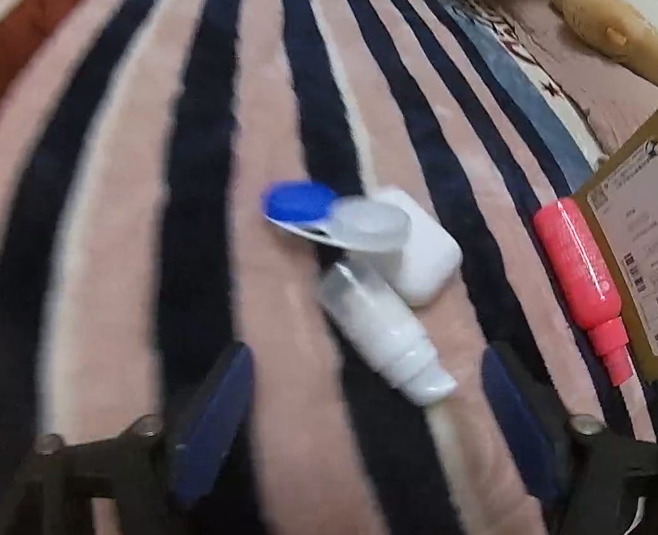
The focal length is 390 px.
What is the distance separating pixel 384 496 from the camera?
0.12 m

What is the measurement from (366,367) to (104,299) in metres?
0.10

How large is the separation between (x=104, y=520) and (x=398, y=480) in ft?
0.33

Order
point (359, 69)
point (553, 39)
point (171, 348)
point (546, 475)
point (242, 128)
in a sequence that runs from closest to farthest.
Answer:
point (546, 475)
point (171, 348)
point (242, 128)
point (359, 69)
point (553, 39)

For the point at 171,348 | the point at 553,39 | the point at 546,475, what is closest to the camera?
the point at 546,475

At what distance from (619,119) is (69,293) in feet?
1.64

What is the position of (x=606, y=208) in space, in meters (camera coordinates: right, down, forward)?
(0.194, -0.039, 0.220)

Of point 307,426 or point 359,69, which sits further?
point 359,69

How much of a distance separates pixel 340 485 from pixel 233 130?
6.45 inches

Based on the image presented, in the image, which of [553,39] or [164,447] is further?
[553,39]

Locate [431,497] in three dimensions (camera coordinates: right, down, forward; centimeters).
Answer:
(3.6, 8.6, 12.3)

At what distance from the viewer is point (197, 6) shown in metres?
0.24

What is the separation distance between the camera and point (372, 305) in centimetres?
13.5

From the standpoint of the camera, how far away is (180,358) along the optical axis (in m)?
0.12

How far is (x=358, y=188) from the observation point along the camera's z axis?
190 millimetres

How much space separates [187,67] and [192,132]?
60mm

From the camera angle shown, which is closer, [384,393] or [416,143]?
[384,393]

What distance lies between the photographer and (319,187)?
0.528 ft

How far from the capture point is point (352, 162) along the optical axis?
19.8cm

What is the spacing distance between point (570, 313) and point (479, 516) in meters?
0.13

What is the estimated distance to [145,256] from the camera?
0.14 meters

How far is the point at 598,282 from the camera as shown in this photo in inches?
7.13

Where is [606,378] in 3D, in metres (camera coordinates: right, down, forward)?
(0.159, 0.068, 0.178)
